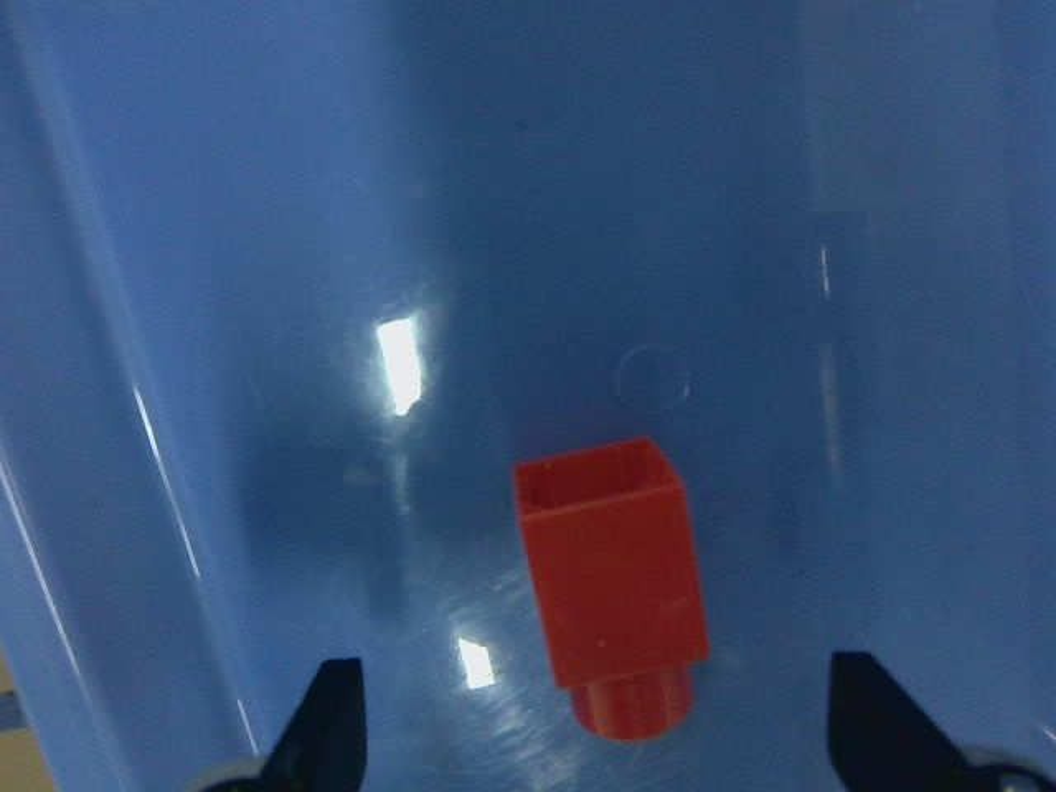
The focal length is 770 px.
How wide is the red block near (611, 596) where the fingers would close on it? 3.2 centimeters
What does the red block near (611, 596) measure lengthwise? 6.1 centimeters
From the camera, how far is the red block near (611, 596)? 14.9 centimeters
